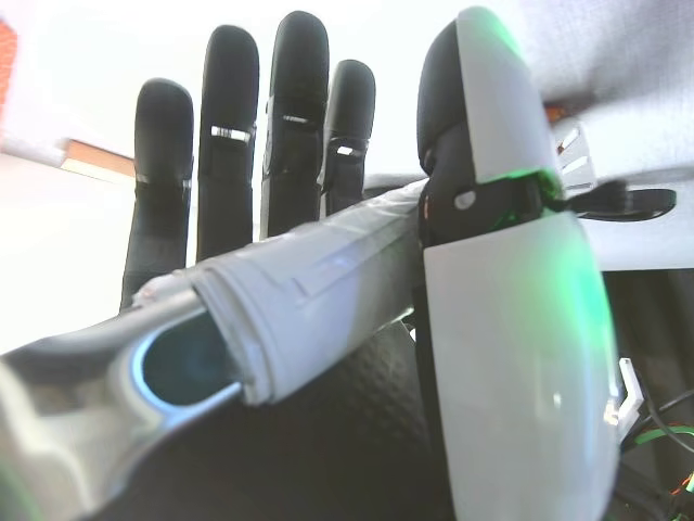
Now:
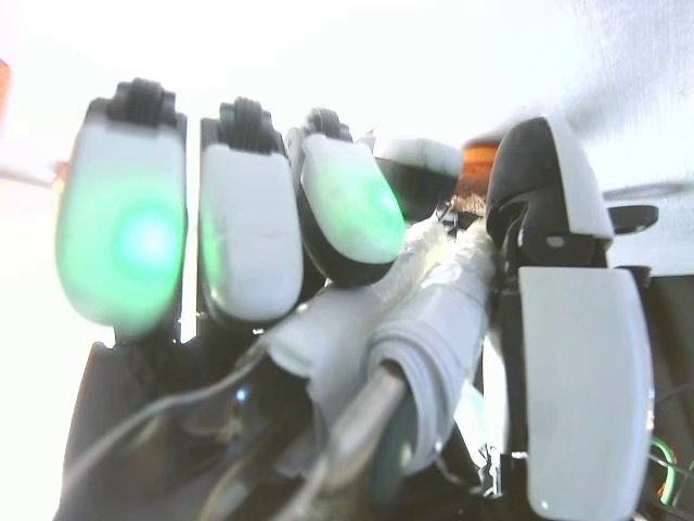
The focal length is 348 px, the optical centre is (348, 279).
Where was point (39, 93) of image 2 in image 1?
[47, 63]
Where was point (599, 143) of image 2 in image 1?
[616, 120]
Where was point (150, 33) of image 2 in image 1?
out of view
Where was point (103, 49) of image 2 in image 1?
[111, 14]
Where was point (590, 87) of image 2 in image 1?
[609, 56]
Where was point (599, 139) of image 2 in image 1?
[616, 115]
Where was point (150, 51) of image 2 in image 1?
[157, 16]
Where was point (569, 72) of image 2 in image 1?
[588, 39]
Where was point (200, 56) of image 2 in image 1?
[207, 22]
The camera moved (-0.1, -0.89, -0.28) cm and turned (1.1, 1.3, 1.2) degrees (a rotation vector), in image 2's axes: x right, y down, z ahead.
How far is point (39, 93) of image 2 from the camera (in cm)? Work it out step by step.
Same point in image 1: (47, 63)
Lens distortion: too large to triangulate
Estimated depth: about 16.4 cm
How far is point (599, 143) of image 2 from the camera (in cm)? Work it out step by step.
Same point in image 1: (616, 120)
Lens distortion: too large to triangulate
Estimated depth: about 17.8 cm
